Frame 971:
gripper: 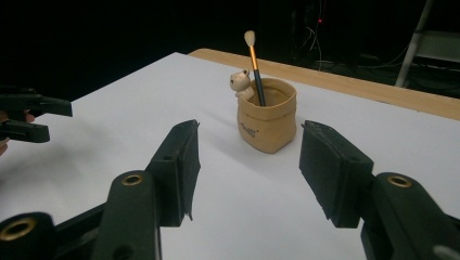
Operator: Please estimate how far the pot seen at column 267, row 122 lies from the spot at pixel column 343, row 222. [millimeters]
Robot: Best guess: 214 millimeters.
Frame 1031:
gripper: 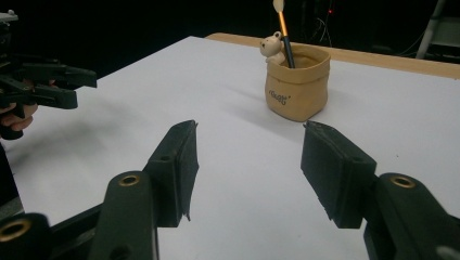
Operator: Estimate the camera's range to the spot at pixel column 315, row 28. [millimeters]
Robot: 1846 millimeters, roughly.
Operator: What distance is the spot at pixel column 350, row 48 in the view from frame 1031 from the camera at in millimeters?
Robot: 1774 millimeters or so.
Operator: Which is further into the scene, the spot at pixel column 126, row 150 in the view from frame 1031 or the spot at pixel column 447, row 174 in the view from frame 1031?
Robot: the spot at pixel column 126, row 150 in the view from frame 1031
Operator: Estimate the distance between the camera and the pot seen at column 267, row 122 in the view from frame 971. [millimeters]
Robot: 288 millimeters or so.
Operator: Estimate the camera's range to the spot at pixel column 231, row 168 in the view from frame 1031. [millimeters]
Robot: I'd say 273 millimeters.
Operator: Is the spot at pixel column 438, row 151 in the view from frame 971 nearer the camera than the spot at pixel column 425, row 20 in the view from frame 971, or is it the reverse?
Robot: The spot at pixel column 438, row 151 in the view from frame 971 is the nearer one.
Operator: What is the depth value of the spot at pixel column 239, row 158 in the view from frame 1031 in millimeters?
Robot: About 283 millimeters from the camera.
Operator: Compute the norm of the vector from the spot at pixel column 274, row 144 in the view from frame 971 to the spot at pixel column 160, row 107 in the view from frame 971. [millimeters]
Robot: Looks like 261 millimeters.
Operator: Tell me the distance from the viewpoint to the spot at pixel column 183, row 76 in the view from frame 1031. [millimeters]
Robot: That's 488 millimeters.
